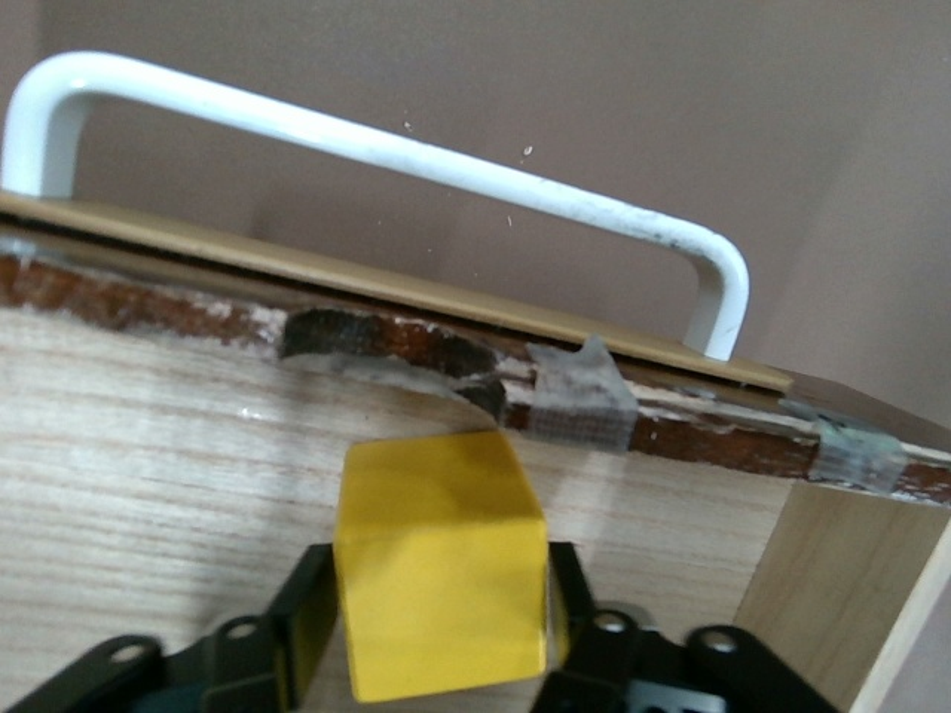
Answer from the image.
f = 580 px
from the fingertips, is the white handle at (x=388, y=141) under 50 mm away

No

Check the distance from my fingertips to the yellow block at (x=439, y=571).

Around 36 mm, I'd say.

